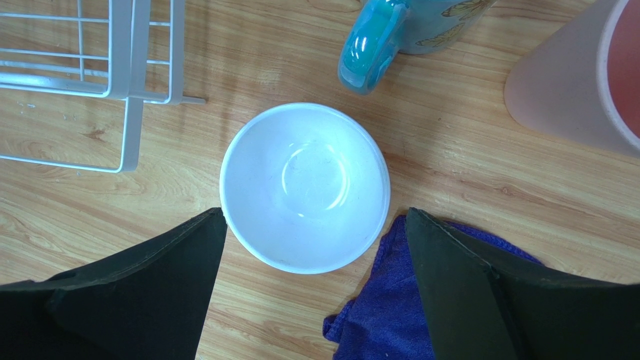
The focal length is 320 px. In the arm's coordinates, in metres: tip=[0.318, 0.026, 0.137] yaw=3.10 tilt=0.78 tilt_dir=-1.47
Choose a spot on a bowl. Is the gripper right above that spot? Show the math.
Bowl: at (305, 188)
Spot straight below the gripper: (336, 184)
Offset right in the image ≈ -0.026 m
Offset up in the image ≈ -0.003 m
Image right, in the arm's axes = (cos(yaw), sin(yaw)) = (cos(3.10), sin(3.10)) = (-0.999, 0.042)
Image up, in the arm's axes = (-sin(yaw), cos(yaw)) = (-0.042, -0.999)
Move = offset right × image right + offset up × image up = -0.026 × (-0.999, 0.042) + (-0.003) × (-0.042, -0.999) = (0.026, 0.002) m
Goal = tip + move = (0.318, 0.026) + (0.026, 0.002) = (0.344, 0.028) m
Distance to move = √(0.026² + 0.002²) = 0.026 m
Lined up (within 0.02 m)? 0.026 ≥ 0.02, so no
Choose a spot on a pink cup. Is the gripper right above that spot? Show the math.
Pink cup: at (572, 89)
Spot straight below the gripper: (336, 184)
Offset right in the image ≈ 0.110 m
Offset up in the image ≈ 0.056 m
Image right, in the arm's axes = (cos(yaw), sin(yaw)) = (cos(3.10), sin(3.10)) = (-0.999, 0.042)
Image up, in the arm's axes = (-sin(yaw), cos(yaw)) = (-0.042, -0.999)
Move = offset right × image right + offset up × image up = 0.110 × (-0.999, 0.042) + 0.056 × (-0.042, -0.999) = (-0.112, -0.051) m
Goal = tip + move = (0.318, 0.026) + (-0.112, -0.051) = (0.206, -0.025) m
Distance to move = √((-0.112)² + (-0.051)²) = 0.123 m
Lined up (within 0.02 m)? 0.123 ≥ 0.02, so no
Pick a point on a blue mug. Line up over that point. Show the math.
Blue mug: at (412, 26)
Spot straight below the gripper: (336, 184)
Offset right in the image ≈ 0.047 m
Offset up in the image ≈ 0.093 m
Image right, in the arm's axes = (cos(yaw), sin(yaw)) = (cos(3.10), sin(3.10)) = (-0.999, 0.042)
Image up, in the arm's axes = (-sin(yaw), cos(yaw)) = (-0.042, -0.999)
Move = offset right × image right + offset up × image up = 0.047 × (-0.999, 0.042) + 0.093 × (-0.042, -0.999) = (-0.051, -0.091) m
Goal = tip + move = (0.318, 0.026) + (-0.051, -0.091) = (0.267, -0.065) m
Distance to move = √((-0.051)² + (-0.091)²) = 0.104 m
Lined up already (within 0.02 m)? 0.104 ≥ 0.02, so no
